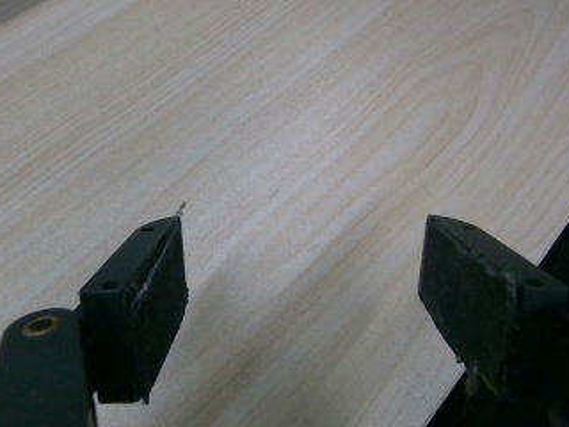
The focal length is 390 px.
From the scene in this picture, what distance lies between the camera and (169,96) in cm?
14.8

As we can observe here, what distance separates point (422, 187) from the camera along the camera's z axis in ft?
0.458

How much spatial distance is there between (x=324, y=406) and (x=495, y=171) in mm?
103

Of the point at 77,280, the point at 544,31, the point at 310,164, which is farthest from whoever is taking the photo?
the point at 544,31

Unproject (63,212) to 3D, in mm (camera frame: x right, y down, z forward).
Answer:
(-75, 0, 128)

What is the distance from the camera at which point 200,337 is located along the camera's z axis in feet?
0.378

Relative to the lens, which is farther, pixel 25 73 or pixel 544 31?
pixel 544 31

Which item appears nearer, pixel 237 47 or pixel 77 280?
pixel 77 280

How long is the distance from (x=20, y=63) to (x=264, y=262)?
0.416 feet

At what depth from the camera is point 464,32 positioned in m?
0.170

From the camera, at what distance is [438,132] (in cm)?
14.9

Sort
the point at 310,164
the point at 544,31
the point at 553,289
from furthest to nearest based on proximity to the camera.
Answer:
the point at 544,31, the point at 310,164, the point at 553,289

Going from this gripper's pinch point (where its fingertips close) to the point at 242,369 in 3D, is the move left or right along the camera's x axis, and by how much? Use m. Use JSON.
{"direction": "left", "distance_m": 0.019}

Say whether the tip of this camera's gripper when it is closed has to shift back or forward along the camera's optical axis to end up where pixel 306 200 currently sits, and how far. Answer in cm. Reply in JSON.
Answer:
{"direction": "forward", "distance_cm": 2.1}

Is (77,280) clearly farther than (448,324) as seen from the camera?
Yes

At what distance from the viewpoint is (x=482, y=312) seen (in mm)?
72

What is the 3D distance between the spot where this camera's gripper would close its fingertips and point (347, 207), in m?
0.028

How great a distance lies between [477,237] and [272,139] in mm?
82

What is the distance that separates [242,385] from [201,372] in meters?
0.012

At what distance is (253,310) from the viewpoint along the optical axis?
119mm

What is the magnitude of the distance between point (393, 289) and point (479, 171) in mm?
57

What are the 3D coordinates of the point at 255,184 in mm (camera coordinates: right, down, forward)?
(-10, -10, 136)

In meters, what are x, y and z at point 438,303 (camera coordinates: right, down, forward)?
(0.035, 0.020, 0.088)

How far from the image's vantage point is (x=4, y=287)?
11.7cm

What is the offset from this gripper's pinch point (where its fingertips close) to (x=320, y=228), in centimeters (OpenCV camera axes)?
(0.6, -0.2, 1.7)

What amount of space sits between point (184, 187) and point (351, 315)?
0.231ft

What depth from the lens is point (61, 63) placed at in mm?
151
